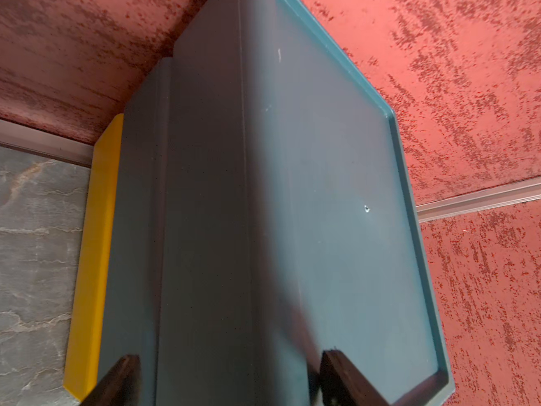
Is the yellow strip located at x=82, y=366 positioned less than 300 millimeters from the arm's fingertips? yes
